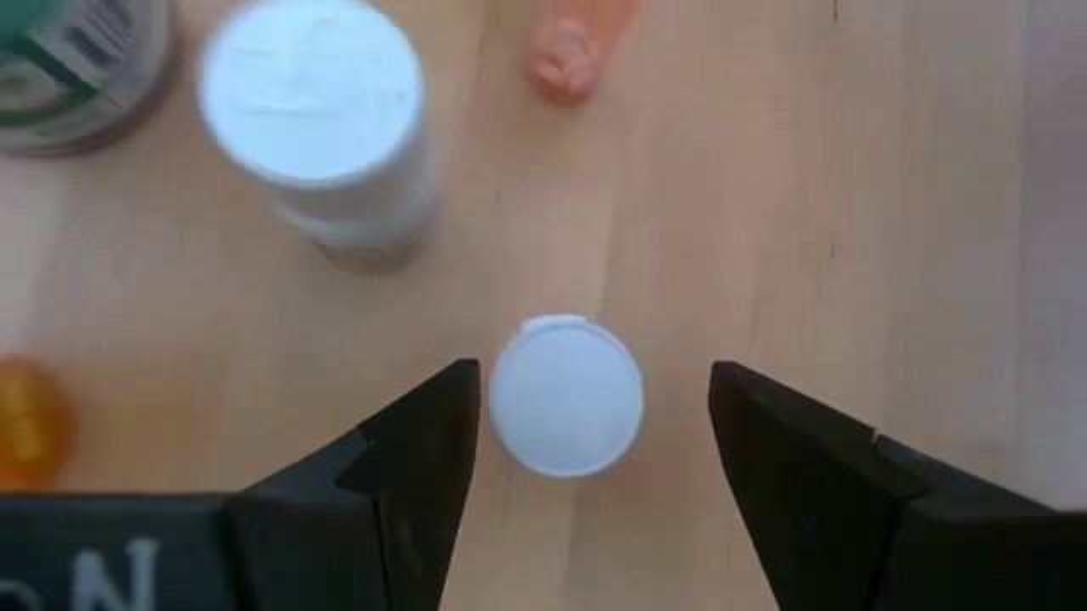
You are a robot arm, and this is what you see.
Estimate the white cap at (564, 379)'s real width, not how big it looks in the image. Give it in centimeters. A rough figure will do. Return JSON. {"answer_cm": 2}
